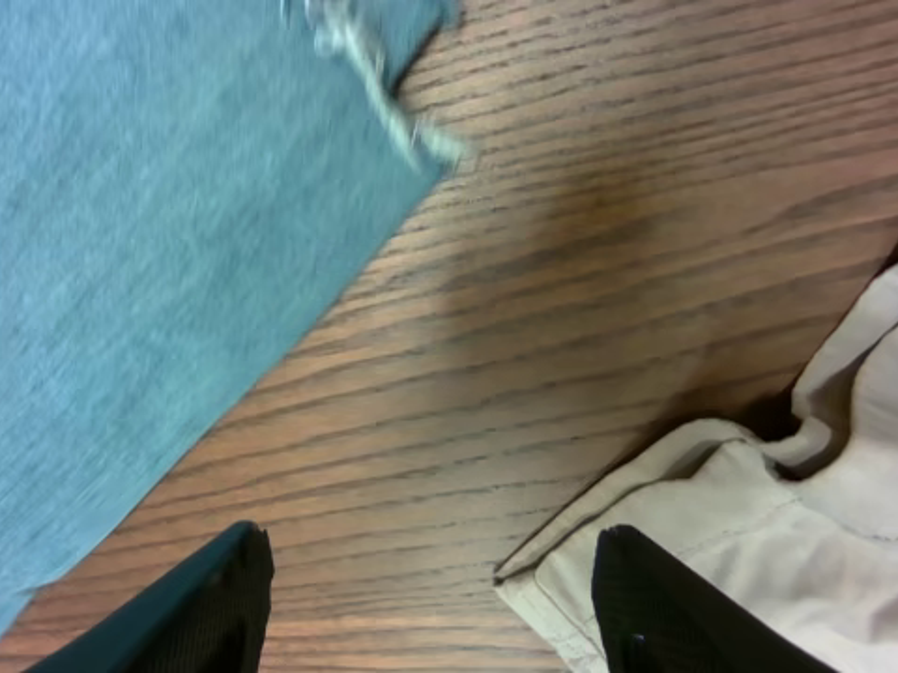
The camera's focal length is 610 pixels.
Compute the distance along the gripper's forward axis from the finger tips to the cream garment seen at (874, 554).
Roughly 5.0 centimetres.
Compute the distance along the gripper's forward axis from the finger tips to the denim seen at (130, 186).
Roughly 11.3 centimetres.
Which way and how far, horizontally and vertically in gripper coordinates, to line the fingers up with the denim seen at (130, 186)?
The in-plane displacement from the gripper axis to the denim seen at (130, 186) amounts to 9.2 centimetres to the left and 3.6 centimetres up.
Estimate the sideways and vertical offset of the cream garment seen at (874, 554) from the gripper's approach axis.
You'd move 11.8 centimetres to the right and 4.8 centimetres down.
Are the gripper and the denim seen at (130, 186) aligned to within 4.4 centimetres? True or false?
False.
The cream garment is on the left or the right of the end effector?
Right, no doubt.
